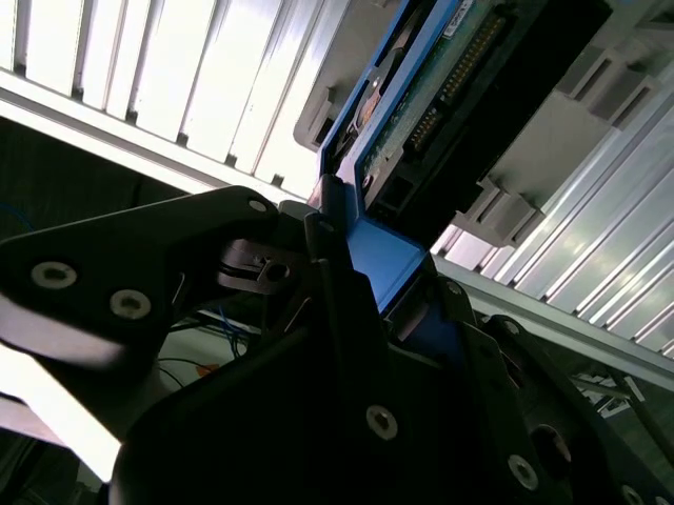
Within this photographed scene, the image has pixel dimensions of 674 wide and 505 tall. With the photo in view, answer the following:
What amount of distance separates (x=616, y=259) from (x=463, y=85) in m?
0.34

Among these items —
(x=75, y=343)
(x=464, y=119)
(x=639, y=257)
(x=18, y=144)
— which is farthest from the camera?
(x=18, y=144)

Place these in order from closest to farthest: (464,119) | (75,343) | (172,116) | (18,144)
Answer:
(75,343), (464,119), (172,116), (18,144)

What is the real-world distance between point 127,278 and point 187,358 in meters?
1.44

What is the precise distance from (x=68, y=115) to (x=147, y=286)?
314 millimetres

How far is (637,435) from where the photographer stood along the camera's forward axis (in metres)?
1.81

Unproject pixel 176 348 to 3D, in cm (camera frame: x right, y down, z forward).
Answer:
(-52.8, 32.5, 137.2)

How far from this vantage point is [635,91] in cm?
27.3

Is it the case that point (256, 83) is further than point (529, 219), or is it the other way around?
point (529, 219)

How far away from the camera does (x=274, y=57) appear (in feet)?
0.96

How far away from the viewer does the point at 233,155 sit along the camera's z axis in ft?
1.09

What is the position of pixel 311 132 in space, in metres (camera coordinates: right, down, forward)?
(-0.018, -0.087, 0.307)

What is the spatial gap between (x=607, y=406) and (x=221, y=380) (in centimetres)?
202.5

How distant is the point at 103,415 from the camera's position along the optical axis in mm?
63

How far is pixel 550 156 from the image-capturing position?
1.054ft

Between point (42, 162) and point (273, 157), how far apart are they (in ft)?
4.03

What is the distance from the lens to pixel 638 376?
1.495 ft

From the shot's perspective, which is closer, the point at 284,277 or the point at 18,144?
the point at 284,277

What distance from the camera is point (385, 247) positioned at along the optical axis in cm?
13.3

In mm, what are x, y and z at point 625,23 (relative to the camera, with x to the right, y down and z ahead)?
(189, -149, 270)

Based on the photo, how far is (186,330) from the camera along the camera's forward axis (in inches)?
52.38

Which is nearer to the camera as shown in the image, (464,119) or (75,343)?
(75,343)

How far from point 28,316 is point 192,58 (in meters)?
0.28
